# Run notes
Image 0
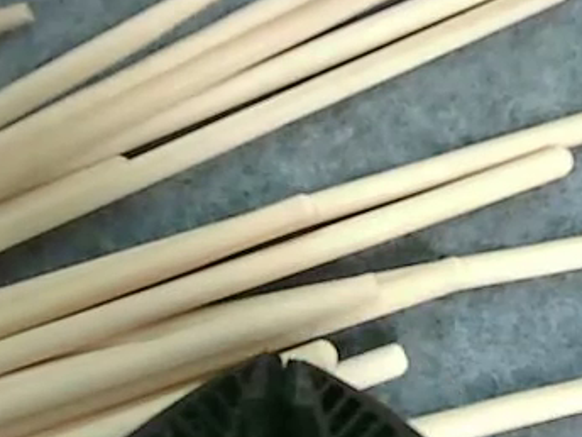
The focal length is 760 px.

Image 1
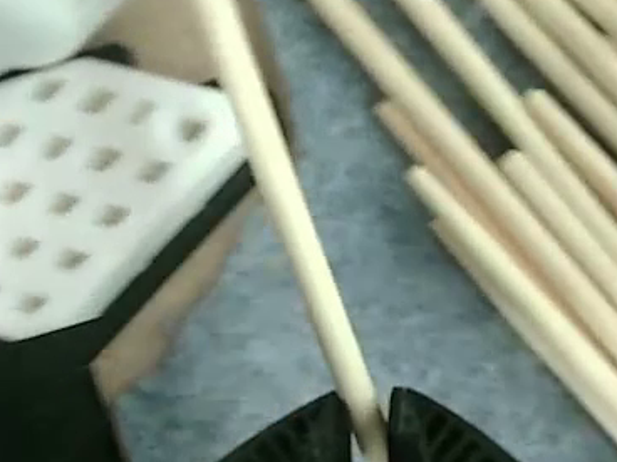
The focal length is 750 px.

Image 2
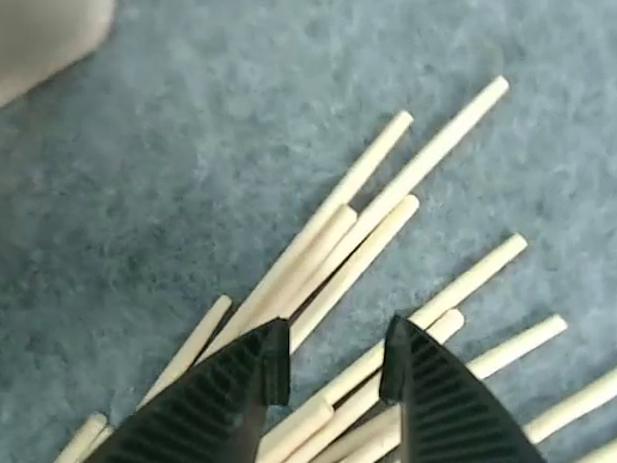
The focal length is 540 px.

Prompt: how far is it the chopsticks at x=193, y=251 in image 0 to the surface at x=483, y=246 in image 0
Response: They're about 5.2 centimeters apart.

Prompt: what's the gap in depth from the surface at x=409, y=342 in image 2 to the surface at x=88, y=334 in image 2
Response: Around 5.5 centimeters deeper.

